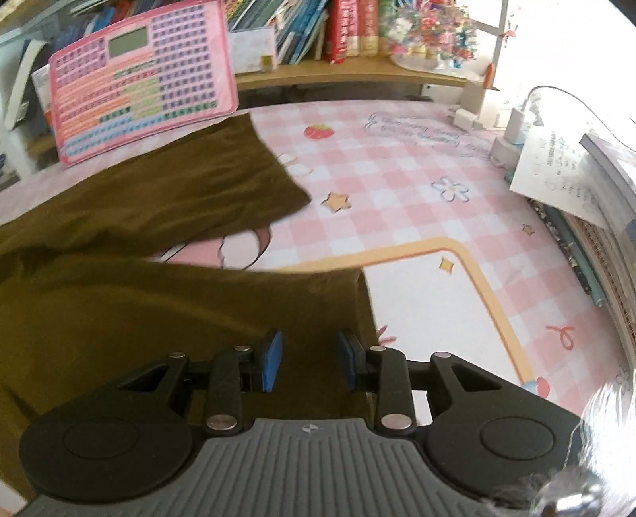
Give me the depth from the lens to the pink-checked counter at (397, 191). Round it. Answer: 27 centimeters or so.
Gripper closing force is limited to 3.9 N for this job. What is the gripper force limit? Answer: 3.9 N
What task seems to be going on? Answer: The gripper seems to be handling or folding a brown garment on a table.
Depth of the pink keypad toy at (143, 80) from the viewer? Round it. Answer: Somewhere near 33 centimeters.
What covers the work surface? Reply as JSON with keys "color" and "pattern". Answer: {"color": "pink and white", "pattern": "checked"}
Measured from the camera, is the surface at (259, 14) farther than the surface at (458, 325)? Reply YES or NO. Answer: YES
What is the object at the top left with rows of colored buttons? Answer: A pink keypad-like learning toy
